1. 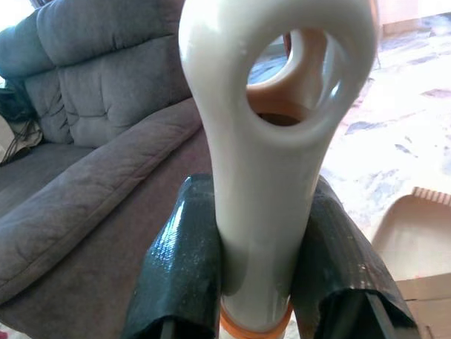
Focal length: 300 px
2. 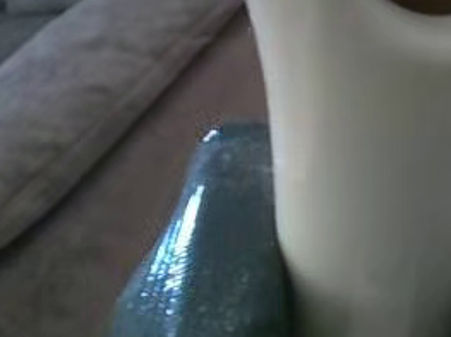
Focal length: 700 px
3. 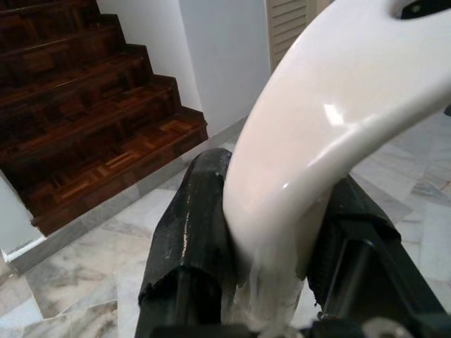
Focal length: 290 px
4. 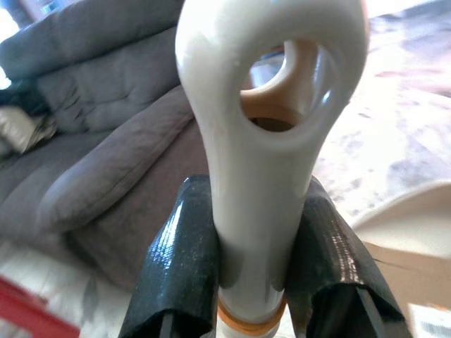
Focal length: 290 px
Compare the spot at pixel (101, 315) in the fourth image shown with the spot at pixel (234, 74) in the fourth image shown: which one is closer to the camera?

the spot at pixel (234, 74) in the fourth image shown

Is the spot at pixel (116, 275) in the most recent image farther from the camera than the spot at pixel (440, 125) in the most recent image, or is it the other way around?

the spot at pixel (440, 125) in the most recent image

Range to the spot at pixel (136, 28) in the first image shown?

around 32.9 inches

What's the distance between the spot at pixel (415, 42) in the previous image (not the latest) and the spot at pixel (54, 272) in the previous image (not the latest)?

around 53.0 inches

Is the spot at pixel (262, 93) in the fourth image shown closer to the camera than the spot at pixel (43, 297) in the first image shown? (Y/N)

Y

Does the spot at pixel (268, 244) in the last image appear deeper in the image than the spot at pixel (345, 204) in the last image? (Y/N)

N

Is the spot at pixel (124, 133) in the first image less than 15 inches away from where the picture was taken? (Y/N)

N

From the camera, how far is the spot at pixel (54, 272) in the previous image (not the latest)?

around 43.8 inches

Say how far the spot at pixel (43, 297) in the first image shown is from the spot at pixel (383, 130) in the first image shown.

around 55.9 inches

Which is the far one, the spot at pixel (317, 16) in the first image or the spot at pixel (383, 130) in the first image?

the spot at pixel (383, 130) in the first image

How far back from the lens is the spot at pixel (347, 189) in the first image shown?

around 45.9 inches

